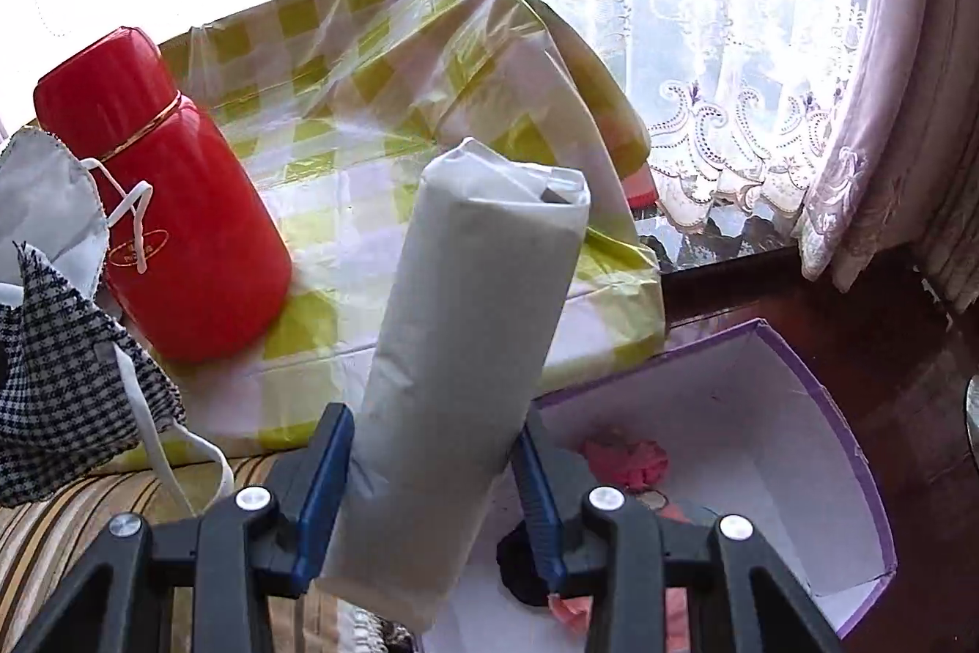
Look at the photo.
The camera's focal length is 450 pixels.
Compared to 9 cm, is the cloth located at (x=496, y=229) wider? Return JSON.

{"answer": false}

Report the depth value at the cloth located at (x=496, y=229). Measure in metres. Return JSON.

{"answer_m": 0.091}

